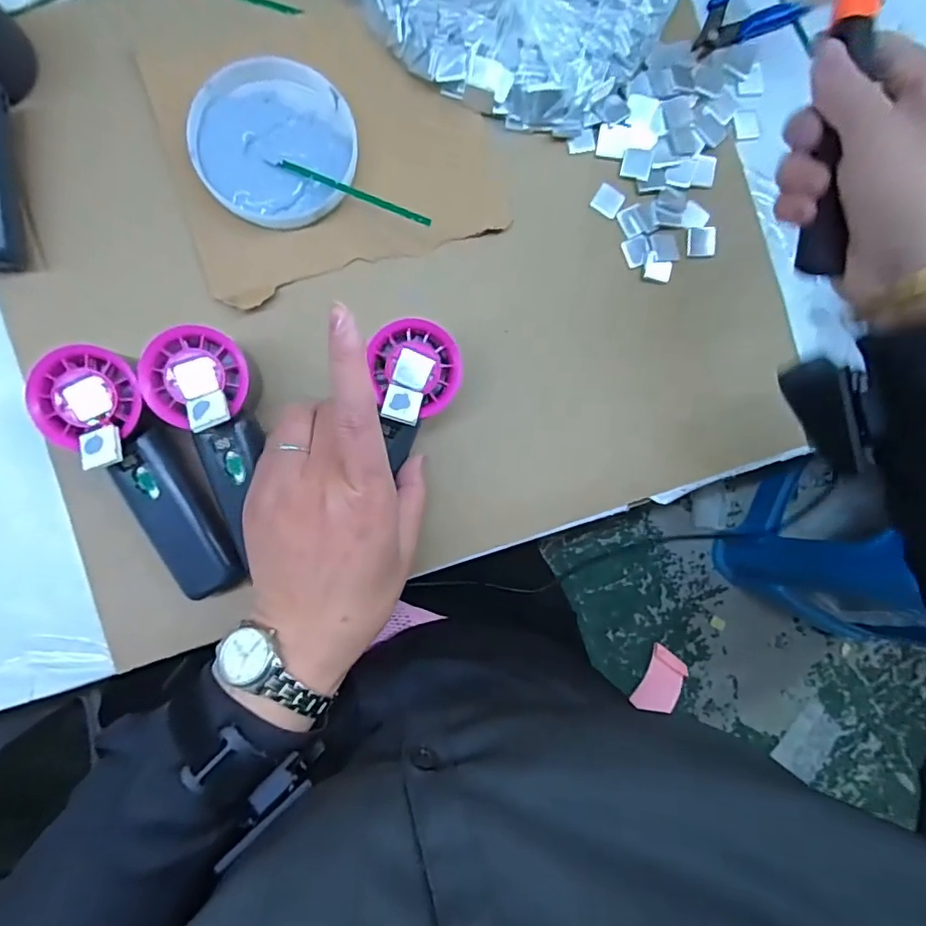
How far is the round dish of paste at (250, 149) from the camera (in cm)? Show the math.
Endpoints: (271, 56), (271, 229)
Actual span ≈ 11.0 cm
Span in the image = 229 − 56 = 173 px
Focal length ≈ 560 px
Distance from the camera = focal length × actual span / span in the image = 560 × 11.0 / 173 = 35.6 cm
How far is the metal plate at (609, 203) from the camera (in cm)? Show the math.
Endpoints: (616, 188), (599, 213)
Actual span ≈ 2.1 cm
Span in the image = √((616 − 599)² + (213 − 188)²) = 30 px
Distance from the camera = focal length × actual span / span in the image = 560 × 2.1 / 30 = 39.2 cm
